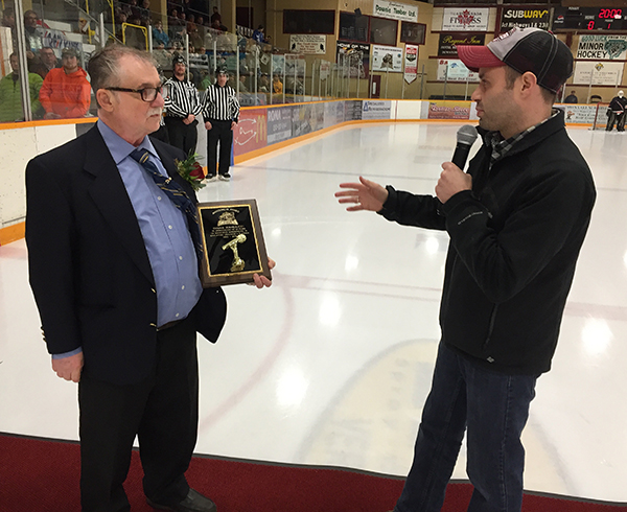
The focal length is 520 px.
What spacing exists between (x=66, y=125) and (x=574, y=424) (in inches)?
208

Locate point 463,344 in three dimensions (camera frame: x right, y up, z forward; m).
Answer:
(0.39, -0.23, 1.35)

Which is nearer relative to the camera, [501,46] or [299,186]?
[501,46]

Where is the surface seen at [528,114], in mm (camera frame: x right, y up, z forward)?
(497, 328, 1211)

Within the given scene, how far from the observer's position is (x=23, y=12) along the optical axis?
16.1 feet

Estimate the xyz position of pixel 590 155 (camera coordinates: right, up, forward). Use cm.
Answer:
(660, 240, 1245)

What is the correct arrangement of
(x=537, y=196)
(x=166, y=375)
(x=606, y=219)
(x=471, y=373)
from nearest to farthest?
(x=537, y=196) → (x=471, y=373) → (x=166, y=375) → (x=606, y=219)

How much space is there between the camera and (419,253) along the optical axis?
16.0 ft

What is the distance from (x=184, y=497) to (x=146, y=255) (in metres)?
0.92

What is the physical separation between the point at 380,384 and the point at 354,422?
374mm

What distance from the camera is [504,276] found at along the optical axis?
3.72 feet

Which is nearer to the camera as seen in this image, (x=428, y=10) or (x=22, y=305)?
(x=22, y=305)

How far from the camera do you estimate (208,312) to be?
1.67m

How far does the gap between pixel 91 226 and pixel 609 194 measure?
8177 mm

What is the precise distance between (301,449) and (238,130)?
27.6ft

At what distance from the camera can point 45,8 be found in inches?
217

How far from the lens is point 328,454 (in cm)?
214

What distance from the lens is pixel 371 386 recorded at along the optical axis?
267 cm

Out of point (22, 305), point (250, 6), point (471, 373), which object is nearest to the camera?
point (471, 373)

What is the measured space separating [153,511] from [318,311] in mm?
1898

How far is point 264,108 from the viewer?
444 inches

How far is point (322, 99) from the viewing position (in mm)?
17094

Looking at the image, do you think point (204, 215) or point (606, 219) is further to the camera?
point (606, 219)
